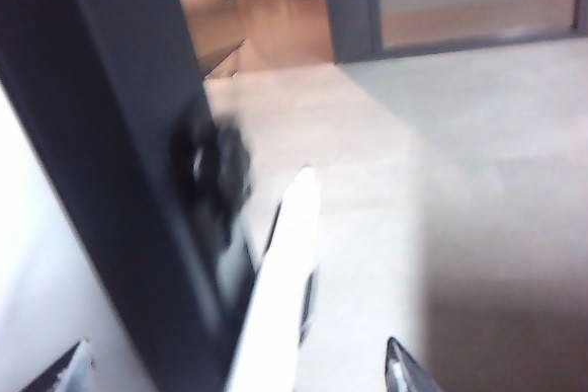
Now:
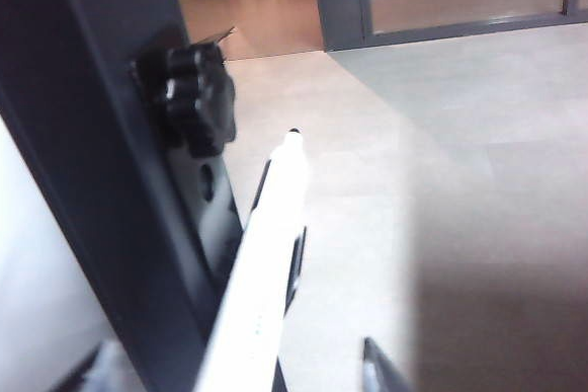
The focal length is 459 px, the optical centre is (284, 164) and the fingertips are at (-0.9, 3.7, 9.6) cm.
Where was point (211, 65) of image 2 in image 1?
[231, 142]
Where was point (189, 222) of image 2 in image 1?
[209, 269]
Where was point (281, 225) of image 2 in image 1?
[294, 264]
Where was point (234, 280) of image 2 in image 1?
[249, 323]
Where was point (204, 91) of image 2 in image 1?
[225, 166]
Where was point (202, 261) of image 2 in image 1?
[220, 304]
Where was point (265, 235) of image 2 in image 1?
[279, 276]
